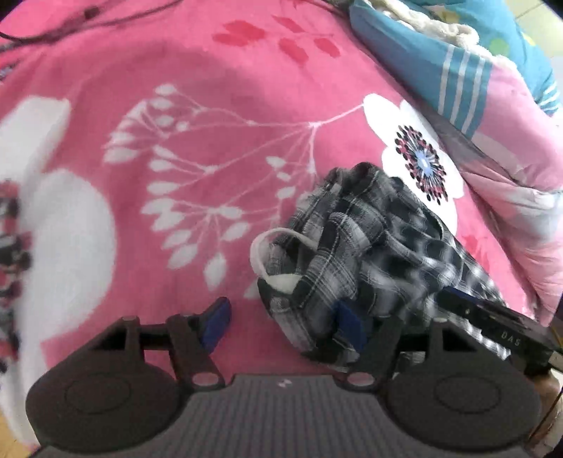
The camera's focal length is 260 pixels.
(1) I'm trying to figure out how much farther back the surface at <492, 221> is than the surface at <377, 31>. Any idea in cm? No need to be exact.
Solution: 15
(2) what is distance of the surface at <389, 441> to the camera
Report lengths in cm. No need to be exact.
Solution: 4
(3) Which of the surface at <423, 79> or the surface at <440, 125> is the shorter distance from the camera?
Solution: surface at <423, 79>
(4) Which is the more faraway one, the surface at <173, 245> or the surface at <124, 303>?
Solution: surface at <173, 245>
